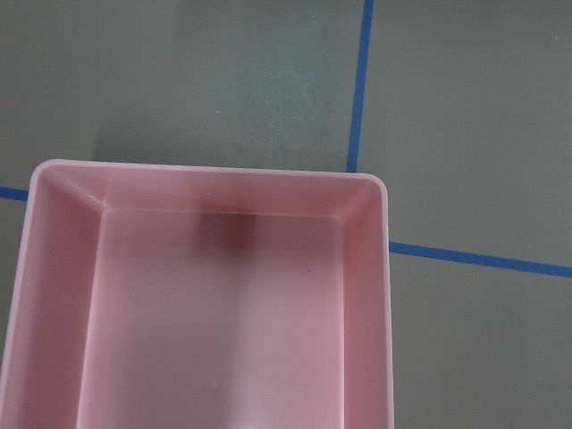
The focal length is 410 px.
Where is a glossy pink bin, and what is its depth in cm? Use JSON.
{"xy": [189, 297], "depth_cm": 36.7}
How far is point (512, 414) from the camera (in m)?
0.370
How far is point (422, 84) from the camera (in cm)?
43.1
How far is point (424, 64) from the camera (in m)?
0.436
